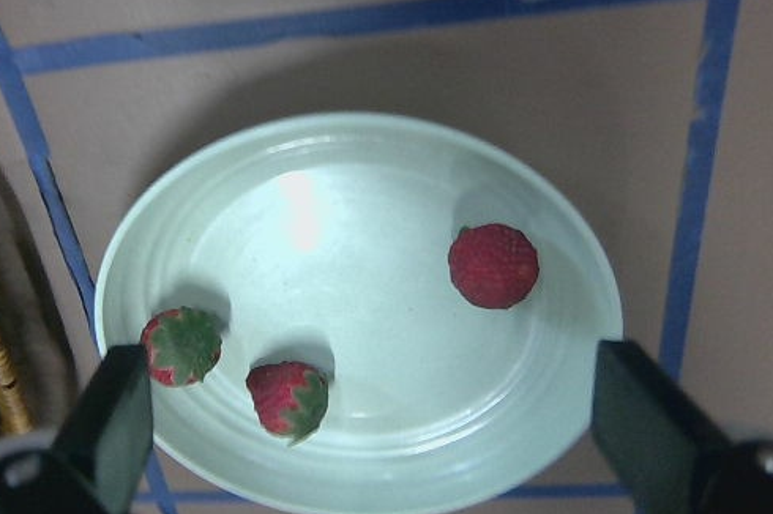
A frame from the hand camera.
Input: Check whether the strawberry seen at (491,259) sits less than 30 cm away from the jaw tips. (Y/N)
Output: Y
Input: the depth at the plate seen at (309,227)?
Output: It's about 27.4 cm away.
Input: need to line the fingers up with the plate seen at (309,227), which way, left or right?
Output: Left for the plate seen at (309,227).
